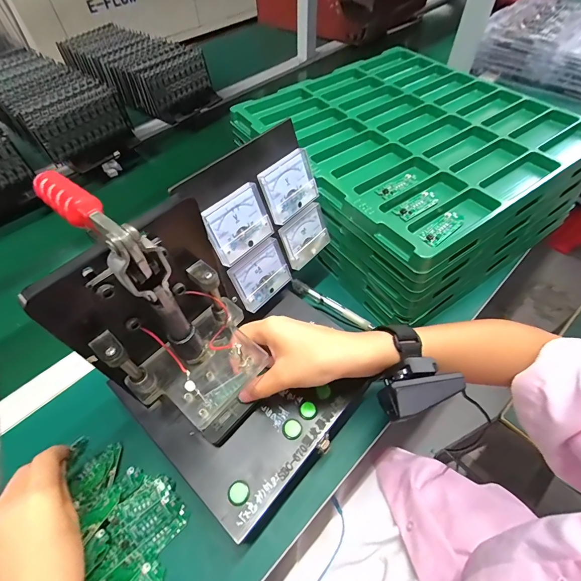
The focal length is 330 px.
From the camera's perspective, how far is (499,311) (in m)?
1.277

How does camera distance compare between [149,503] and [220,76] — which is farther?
[220,76]

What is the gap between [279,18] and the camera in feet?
3.335

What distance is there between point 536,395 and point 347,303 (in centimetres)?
24.7

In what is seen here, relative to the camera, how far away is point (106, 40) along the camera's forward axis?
2.716 ft

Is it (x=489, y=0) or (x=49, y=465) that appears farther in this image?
(x=489, y=0)

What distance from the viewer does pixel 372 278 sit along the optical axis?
0.409 m

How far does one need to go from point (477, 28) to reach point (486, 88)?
0.285 meters

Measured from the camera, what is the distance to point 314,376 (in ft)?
0.930

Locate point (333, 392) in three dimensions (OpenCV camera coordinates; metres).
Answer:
(0.043, 0.102, 0.332)

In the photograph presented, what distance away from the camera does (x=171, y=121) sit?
758 mm

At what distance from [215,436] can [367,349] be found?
15.7 cm

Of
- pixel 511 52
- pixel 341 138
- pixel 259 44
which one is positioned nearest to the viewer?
pixel 341 138

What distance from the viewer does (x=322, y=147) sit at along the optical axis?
0.552 m

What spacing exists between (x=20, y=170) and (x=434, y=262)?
703mm

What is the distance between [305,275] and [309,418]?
0.259 meters

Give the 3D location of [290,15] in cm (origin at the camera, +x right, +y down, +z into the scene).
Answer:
(0.1, -78.8, 95.3)

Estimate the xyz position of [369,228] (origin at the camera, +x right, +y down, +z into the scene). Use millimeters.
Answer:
(87, -69, 367)

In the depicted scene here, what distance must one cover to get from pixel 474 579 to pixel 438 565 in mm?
119

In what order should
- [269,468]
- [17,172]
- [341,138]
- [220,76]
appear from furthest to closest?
[220,76], [17,172], [341,138], [269,468]

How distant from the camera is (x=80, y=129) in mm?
641

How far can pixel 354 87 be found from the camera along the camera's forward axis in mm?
619

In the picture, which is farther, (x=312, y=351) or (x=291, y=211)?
(x=291, y=211)
